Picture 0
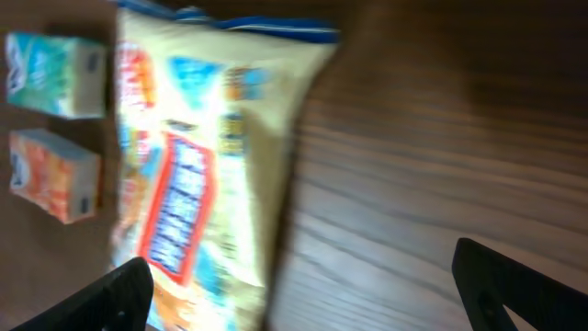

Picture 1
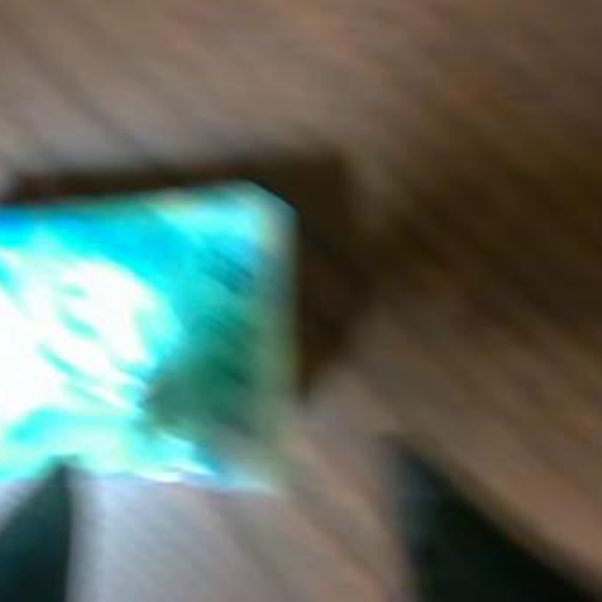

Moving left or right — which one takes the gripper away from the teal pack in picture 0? right
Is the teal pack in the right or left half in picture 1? left
